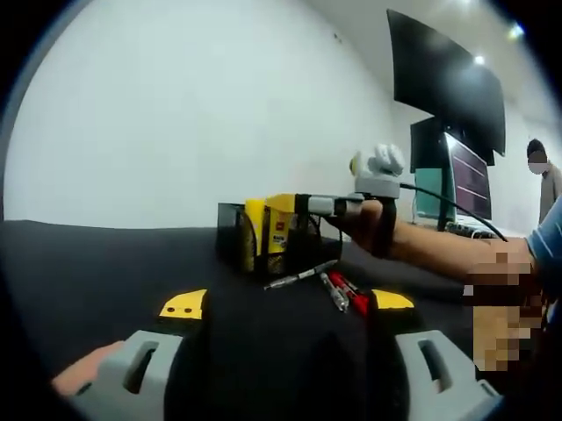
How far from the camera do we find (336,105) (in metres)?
0.955

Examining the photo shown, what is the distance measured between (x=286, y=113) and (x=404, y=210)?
170.2 cm

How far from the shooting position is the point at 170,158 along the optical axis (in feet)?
1.508

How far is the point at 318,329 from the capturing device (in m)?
0.147

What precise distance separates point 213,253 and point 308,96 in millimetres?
854

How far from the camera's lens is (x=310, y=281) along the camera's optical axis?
0.854ft

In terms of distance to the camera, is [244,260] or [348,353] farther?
[244,260]

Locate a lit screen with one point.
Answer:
(471,174)

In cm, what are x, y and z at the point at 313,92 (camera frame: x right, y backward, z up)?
(14.5, -82.4, 62.1)

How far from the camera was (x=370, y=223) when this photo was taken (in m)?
0.224

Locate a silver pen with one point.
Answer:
[306,274]

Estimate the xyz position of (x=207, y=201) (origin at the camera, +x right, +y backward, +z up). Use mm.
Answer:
(-251, -566, 32)

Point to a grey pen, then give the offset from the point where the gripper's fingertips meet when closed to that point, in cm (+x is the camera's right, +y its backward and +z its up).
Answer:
(335,293), offset (6.5, -8.7, -5.3)

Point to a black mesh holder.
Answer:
(239, 234)

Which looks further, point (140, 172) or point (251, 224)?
point (140, 172)

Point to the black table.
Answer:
(106, 271)

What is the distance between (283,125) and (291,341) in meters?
0.766

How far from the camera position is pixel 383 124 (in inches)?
56.41

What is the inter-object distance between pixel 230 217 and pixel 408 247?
10.79 inches

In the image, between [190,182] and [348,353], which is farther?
[190,182]

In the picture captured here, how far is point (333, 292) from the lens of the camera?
21.6 cm

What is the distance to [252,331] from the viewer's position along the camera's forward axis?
0.452ft
